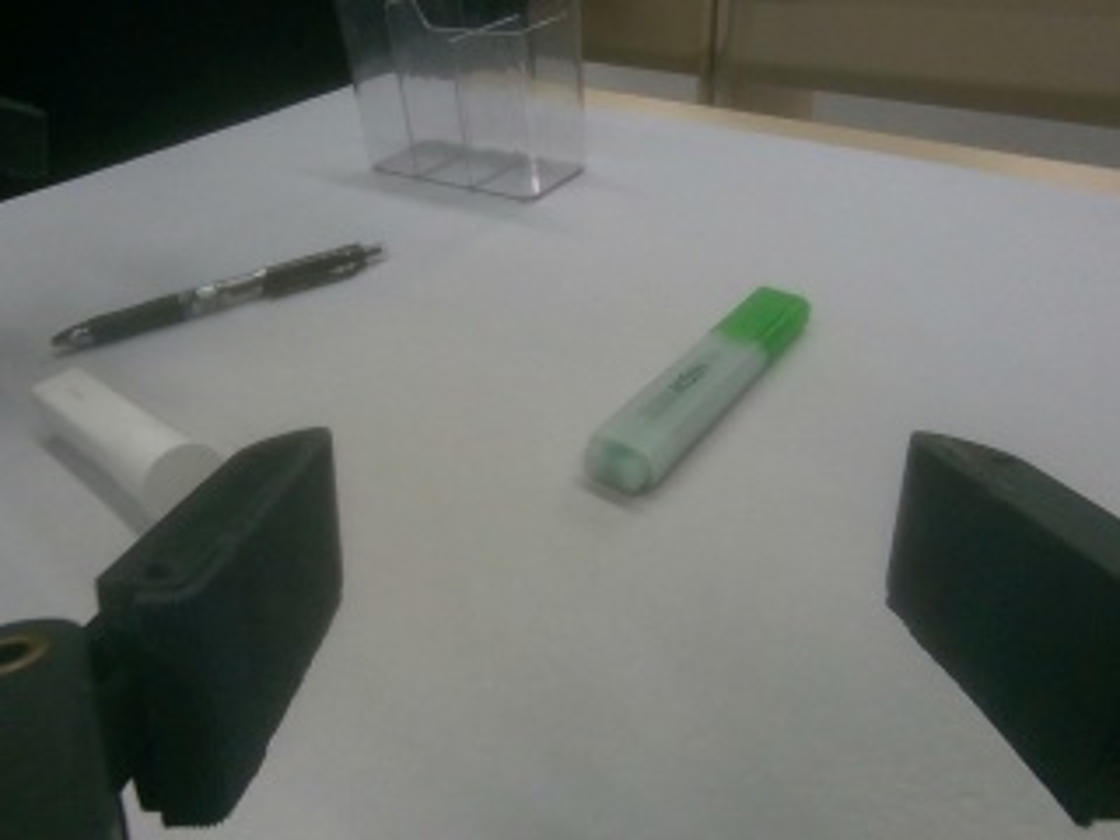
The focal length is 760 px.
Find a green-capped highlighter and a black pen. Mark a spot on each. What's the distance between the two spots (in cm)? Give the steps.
Green-capped highlighter: at (698, 386), depth ≈ 25.0 cm
Black pen: at (218, 295), depth ≈ 34.5 cm
Difference across the image ≈ 20.4 cm
Depth difference = 34.5 - 25.0 = 9.5 cm
Straight-line distance = √(difference across the image² + depth difference²) = √(20.4² + 9.5²) = 22.5 cm
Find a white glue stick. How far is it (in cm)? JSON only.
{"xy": [124, 442], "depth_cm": 23.4}
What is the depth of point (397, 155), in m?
0.456
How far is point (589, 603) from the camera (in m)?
0.203
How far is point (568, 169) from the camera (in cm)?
43.2
